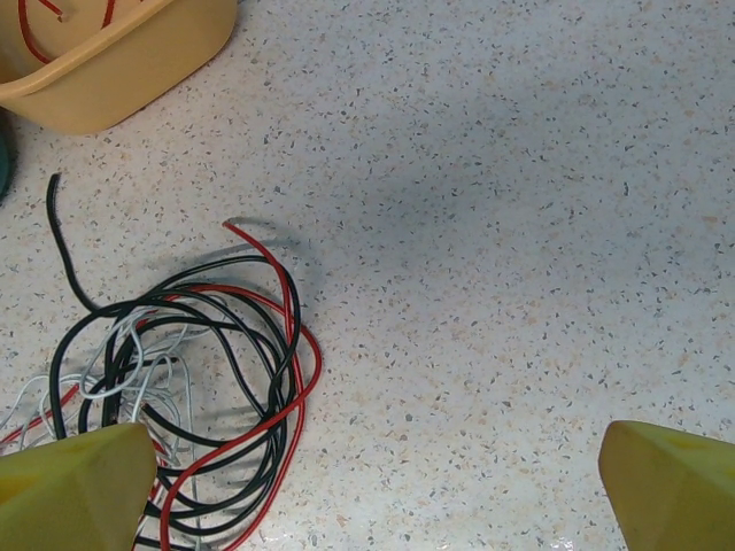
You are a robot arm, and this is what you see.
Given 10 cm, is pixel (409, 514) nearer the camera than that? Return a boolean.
False

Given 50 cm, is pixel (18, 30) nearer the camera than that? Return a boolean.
True

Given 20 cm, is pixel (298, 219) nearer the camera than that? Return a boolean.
False

